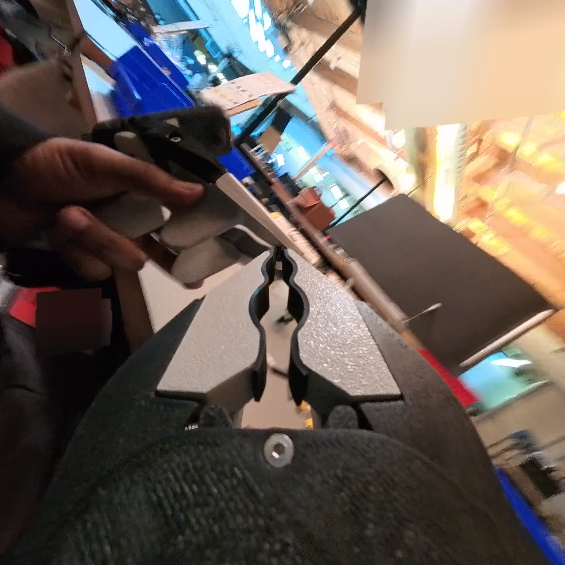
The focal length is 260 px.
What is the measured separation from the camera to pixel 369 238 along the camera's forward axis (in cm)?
70.6

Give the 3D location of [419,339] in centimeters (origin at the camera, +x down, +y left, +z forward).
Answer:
(12.1, -29.2, 55.3)

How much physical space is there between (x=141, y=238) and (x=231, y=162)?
19.70 inches

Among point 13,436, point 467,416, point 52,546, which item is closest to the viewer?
point 52,546

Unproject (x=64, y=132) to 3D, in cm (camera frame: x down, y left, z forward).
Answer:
(-29.4, 42.6, 48.5)

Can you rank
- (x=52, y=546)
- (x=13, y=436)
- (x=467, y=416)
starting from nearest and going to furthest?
(x=52, y=546)
(x=467, y=416)
(x=13, y=436)

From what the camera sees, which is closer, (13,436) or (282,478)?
(282,478)

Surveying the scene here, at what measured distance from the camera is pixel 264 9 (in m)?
4.729

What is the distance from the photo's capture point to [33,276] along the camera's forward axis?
0.160 metres

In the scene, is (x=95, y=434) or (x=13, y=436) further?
(x=13, y=436)

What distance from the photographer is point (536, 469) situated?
3.552 m

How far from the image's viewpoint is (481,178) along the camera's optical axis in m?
4.073

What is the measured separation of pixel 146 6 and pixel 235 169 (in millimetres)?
2641

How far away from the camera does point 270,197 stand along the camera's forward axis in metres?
2.855

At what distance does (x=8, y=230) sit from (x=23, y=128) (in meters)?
0.060

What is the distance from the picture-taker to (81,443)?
55 millimetres

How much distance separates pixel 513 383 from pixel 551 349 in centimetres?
90.5

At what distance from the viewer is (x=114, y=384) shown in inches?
2.65

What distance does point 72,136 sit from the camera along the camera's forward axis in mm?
468

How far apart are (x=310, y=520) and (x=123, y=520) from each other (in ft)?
0.099

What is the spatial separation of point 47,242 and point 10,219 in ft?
0.070

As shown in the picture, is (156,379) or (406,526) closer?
(406,526)

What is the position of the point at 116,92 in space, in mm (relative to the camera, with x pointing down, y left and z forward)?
(-384, 334, 495)
